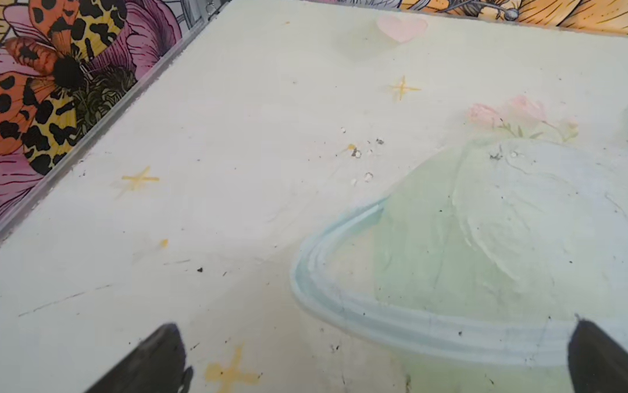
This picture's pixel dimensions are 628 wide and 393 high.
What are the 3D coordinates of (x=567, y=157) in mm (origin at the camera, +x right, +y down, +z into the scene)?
(176, -24, 246)

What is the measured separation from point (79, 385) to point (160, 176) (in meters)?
0.11

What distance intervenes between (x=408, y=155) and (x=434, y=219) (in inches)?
2.00

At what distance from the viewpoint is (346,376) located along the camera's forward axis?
190mm

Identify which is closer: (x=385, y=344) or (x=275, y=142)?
(x=385, y=344)

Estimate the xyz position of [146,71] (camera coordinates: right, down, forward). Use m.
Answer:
(-0.167, -0.123, 0.419)

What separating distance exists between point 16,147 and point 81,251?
129 mm

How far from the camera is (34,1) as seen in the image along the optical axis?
0.981 ft

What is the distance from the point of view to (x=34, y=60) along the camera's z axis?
1.023ft

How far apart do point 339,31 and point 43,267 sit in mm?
275

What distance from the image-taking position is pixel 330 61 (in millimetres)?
337

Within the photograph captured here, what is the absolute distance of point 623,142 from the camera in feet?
0.81

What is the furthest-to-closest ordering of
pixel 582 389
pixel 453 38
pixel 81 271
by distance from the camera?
pixel 453 38
pixel 81 271
pixel 582 389

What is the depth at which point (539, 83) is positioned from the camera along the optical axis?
294 mm

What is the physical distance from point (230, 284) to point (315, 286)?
0.04 m

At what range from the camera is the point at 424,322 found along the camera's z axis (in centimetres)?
19.9

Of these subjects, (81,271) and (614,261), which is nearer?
(614,261)

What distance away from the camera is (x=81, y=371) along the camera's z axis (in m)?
0.21

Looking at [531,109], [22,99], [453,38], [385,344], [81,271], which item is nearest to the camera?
[385,344]

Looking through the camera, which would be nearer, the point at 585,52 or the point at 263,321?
the point at 263,321

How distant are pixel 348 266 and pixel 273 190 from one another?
0.07 metres

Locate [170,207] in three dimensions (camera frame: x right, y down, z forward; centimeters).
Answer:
(-8.3, 0.3, 25.8)

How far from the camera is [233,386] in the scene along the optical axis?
0.641 feet
